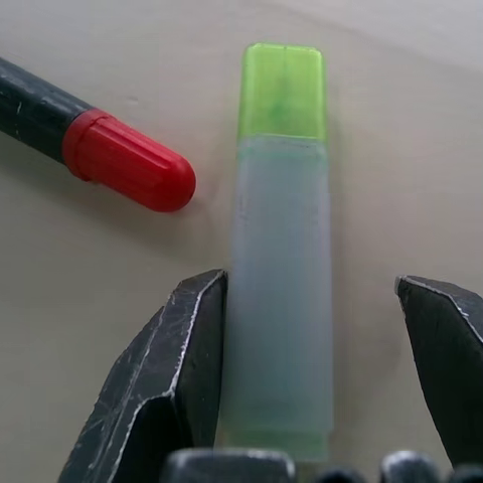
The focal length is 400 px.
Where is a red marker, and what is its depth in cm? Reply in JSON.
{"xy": [103, 151], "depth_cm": 9.7}
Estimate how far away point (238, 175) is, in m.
0.103
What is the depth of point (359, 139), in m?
0.128
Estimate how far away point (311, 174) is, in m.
0.103
